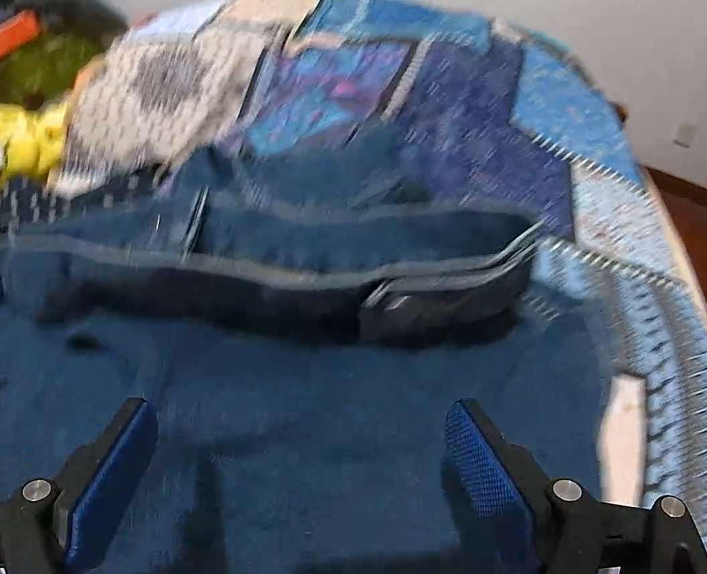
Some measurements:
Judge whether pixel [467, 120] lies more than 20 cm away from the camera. yes
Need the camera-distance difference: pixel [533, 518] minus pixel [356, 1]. -45.3 cm
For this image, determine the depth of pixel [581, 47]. 100.5 cm
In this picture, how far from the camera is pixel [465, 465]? 10.0 cm
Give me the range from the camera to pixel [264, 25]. 47.1 cm
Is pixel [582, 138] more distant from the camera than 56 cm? no
